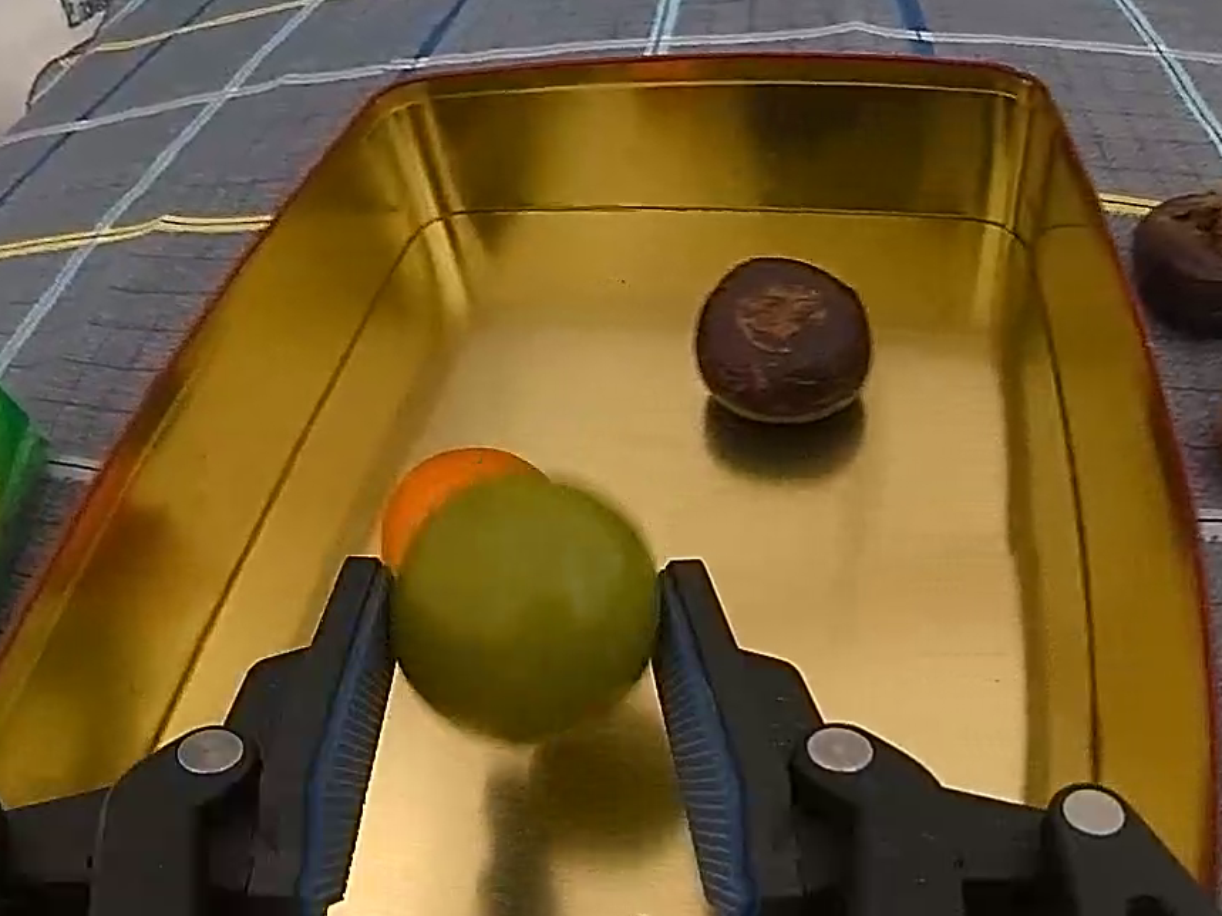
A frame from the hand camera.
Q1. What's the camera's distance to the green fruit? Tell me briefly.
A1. Maybe 9.4 cm.

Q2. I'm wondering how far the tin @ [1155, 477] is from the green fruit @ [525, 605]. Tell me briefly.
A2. Looks like 9.8 cm.

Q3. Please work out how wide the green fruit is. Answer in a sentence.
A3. It's about 3.1 cm across.

